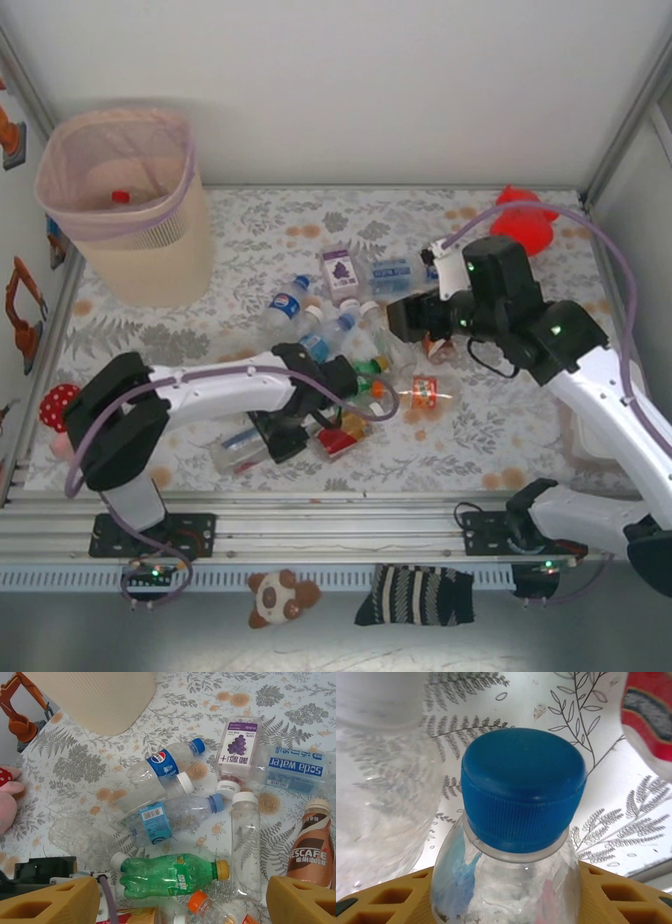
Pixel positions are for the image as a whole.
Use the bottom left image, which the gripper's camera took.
Does the green bottle at (169, 875) appear on the right-hand side relative to the gripper? Format: JSON

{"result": false}

Still short of the green bottle at (169, 875) after the jaws advance 7 centimeters straight ahead? Format: JSON

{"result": true}

